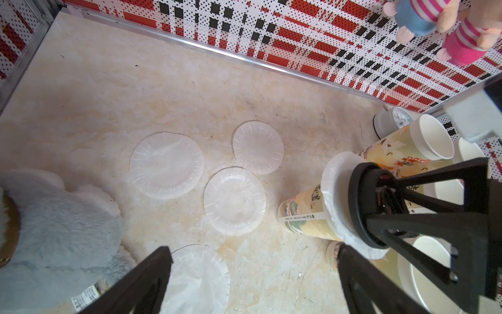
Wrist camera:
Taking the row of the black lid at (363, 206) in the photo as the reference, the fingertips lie below it.
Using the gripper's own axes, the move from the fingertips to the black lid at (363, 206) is 11.6 cm right, 4.1 cm down and 8.0 cm forward.
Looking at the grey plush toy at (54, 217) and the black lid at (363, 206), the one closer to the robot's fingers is the black lid.
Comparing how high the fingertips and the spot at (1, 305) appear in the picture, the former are higher.
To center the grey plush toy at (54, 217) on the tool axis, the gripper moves 19.3 cm left and 3.9 cm down.
